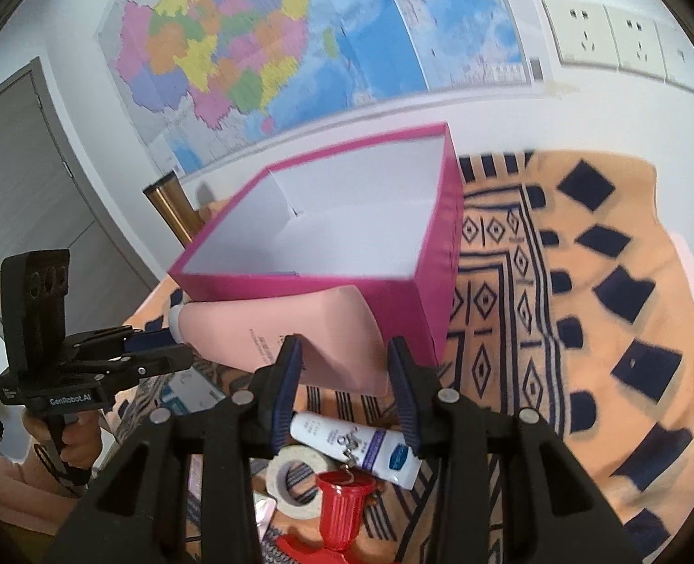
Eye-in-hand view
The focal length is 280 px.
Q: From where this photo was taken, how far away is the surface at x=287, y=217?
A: ~46.7 cm
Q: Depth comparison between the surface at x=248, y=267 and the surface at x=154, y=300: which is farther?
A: The surface at x=154, y=300
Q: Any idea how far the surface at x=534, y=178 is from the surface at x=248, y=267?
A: ~40.8 cm
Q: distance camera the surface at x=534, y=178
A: ~26.5 cm
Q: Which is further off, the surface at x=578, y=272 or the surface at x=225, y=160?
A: The surface at x=225, y=160
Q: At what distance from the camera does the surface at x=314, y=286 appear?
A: ~17.2 cm
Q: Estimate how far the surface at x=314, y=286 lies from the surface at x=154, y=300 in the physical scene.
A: ~50.0 cm
